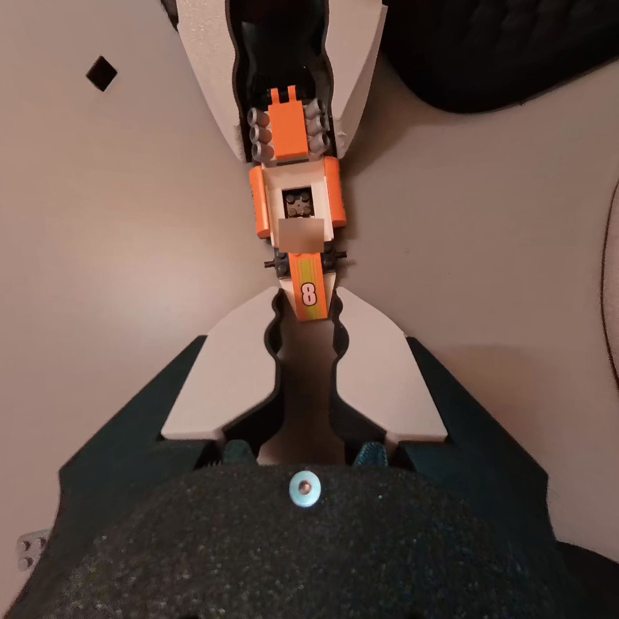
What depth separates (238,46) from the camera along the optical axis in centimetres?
11.1

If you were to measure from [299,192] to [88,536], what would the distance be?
0.466 feet

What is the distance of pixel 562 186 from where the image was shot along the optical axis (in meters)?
0.150

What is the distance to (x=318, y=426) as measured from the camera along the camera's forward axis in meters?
0.141

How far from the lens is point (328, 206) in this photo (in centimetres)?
13.3

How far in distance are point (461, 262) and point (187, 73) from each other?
0.204 meters

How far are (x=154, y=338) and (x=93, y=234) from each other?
7.3 centimetres

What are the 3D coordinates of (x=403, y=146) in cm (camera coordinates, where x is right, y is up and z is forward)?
(5.6, 9.7, 15.5)

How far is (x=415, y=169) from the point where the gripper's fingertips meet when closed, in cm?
9.8

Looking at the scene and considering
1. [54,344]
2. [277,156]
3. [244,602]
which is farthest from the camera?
[54,344]

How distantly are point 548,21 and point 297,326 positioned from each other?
0.692 ft

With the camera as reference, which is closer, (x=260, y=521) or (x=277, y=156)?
(x=260, y=521)

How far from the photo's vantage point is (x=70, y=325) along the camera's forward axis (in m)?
0.149

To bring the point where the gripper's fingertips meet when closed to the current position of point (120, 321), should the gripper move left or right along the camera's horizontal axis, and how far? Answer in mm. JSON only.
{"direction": "left", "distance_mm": 107}

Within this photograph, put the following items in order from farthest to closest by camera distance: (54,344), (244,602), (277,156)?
(54,344) > (277,156) > (244,602)

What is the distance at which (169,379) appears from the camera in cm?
7.5

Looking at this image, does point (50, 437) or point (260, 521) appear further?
point (50, 437)

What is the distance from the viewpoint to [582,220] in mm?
148

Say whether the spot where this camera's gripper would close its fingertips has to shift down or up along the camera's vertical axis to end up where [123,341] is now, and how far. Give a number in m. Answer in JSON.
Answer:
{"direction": "down", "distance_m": 0.027}

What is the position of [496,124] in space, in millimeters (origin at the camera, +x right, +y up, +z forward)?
(111, 110, 155)

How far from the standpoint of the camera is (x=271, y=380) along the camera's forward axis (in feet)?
0.248

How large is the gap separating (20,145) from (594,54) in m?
0.342

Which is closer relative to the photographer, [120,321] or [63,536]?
[63,536]

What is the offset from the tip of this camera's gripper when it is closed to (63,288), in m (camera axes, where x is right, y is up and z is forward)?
(-0.142, 0.003, 0.008)

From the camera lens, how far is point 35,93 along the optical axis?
164 millimetres

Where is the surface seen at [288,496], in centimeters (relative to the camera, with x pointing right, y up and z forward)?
(-0.4, -3.5, 4.8)

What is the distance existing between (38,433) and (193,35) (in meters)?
0.213
